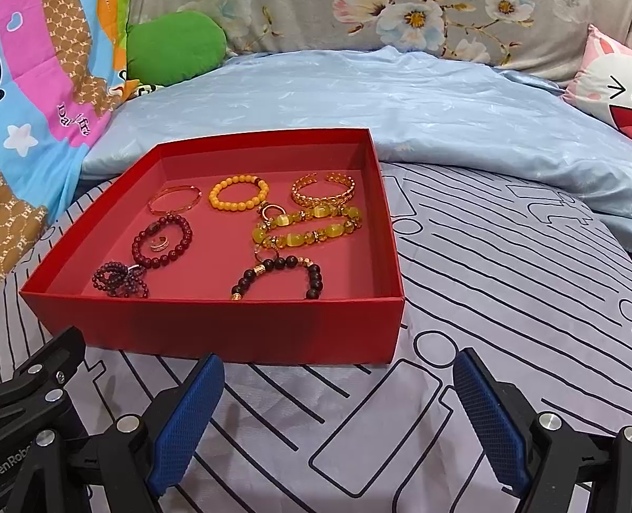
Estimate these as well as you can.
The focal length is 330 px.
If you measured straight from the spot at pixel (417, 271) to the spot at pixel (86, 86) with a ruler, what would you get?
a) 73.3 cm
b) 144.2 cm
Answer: a
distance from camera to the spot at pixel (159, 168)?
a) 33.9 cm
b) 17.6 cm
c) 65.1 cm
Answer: a
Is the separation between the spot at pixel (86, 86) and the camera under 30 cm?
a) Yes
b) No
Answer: b
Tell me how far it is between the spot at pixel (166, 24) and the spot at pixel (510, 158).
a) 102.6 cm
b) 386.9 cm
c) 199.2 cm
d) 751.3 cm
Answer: a
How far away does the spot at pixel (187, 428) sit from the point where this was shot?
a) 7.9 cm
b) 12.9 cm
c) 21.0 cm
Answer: a
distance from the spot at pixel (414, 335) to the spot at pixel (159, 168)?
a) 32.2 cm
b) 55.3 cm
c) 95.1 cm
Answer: a
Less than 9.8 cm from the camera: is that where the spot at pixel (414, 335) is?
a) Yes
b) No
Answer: b
